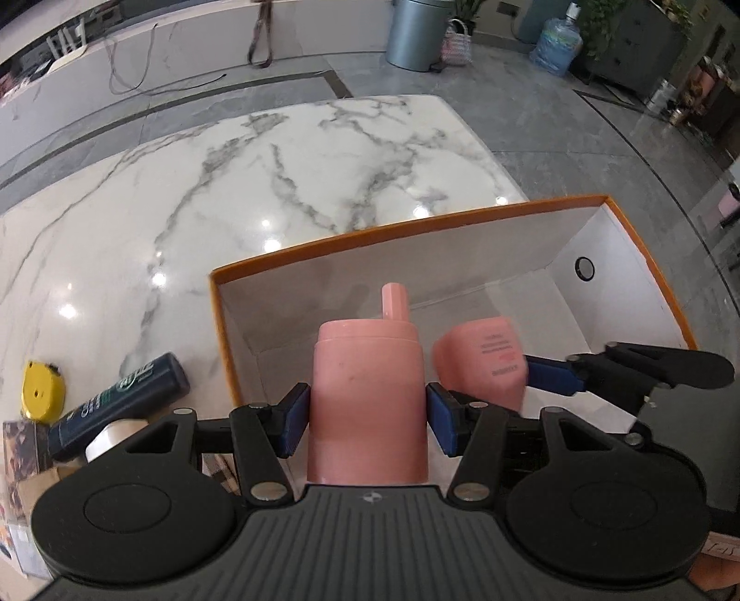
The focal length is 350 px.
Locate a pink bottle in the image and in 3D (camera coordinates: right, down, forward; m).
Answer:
(368, 398), at (-0.001, 0.032, 0.120)

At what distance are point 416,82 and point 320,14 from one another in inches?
20.61

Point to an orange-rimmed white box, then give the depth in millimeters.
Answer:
(407, 229), 172 millimeters

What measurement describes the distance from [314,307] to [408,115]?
0.334 metres

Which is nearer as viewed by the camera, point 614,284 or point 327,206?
point 614,284

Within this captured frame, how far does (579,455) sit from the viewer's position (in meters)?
0.062

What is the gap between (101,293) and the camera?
0.797ft

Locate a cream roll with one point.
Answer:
(110, 439)

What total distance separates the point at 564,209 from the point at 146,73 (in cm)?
156.8

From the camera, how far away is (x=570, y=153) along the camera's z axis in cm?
115.1

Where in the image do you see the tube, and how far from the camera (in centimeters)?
(481, 360), 16.6 centimeters

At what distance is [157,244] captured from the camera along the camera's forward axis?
0.272m

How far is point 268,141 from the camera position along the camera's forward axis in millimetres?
348

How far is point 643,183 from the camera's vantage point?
1202mm

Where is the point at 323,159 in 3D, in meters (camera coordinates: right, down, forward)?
(-0.052, -0.159, 0.343)

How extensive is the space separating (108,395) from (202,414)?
72 millimetres

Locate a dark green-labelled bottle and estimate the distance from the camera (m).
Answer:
(119, 401), 0.180 m

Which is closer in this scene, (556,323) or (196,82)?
(556,323)

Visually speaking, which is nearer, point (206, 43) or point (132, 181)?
point (132, 181)

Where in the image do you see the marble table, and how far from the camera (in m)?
[278,153], 0.340 m

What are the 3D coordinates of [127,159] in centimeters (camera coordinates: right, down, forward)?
(-30.0, -18.3, 31.7)

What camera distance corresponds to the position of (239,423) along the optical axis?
8.4 cm

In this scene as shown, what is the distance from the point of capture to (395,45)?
1185 millimetres
